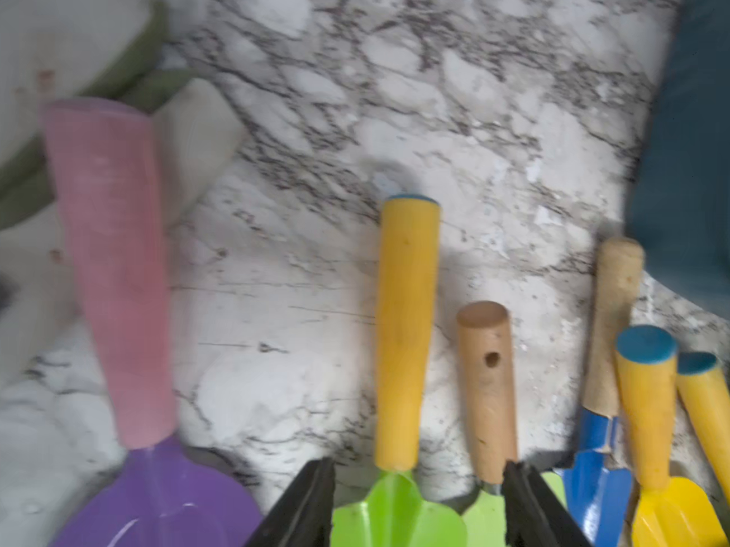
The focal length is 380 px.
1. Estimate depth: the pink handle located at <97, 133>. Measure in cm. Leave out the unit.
10.4
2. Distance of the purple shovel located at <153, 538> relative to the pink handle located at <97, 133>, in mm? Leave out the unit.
130
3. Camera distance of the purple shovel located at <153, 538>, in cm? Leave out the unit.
13.5
